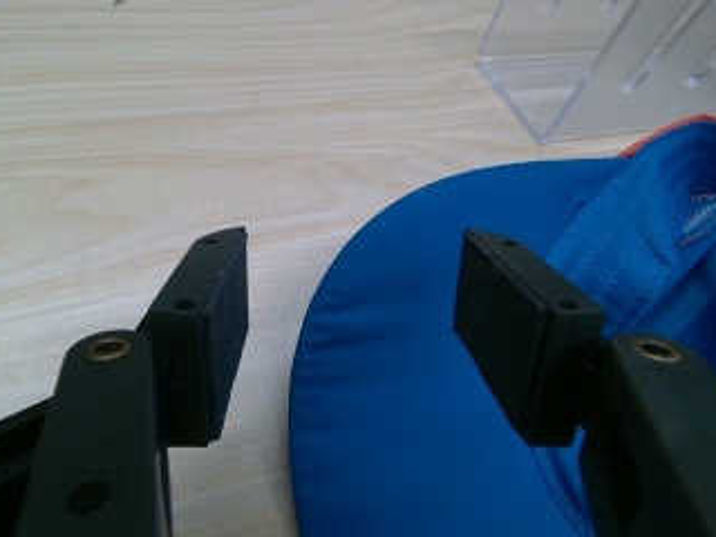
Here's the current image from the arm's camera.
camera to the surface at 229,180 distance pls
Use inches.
7.1 inches
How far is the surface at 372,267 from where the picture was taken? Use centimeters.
13.2 centimeters
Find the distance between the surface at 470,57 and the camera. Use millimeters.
263 millimeters
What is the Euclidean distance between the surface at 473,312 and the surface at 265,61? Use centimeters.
17.6 centimeters
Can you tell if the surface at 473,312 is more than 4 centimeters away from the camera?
yes
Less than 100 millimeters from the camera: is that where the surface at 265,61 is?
no
